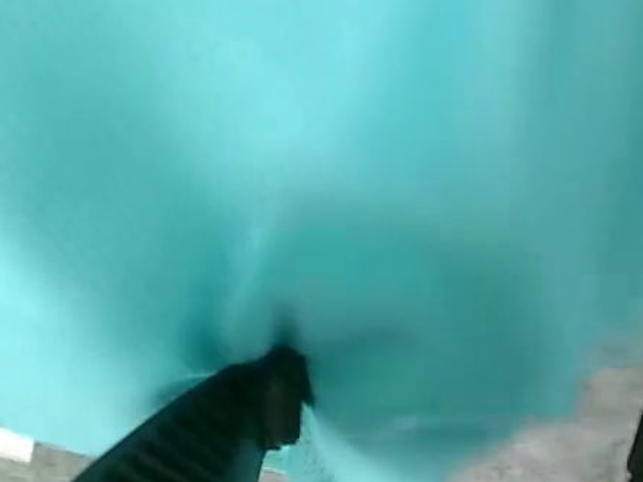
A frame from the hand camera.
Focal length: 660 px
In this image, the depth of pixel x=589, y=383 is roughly 12.7 cm.
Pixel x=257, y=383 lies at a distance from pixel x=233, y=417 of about 1.1 cm.
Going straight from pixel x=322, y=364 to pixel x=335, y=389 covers 0.6 cm.
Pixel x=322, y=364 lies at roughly 13.0 cm from the camera.
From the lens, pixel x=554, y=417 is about 13.3 cm away.
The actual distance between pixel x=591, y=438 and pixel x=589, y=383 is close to 1.9 cm.
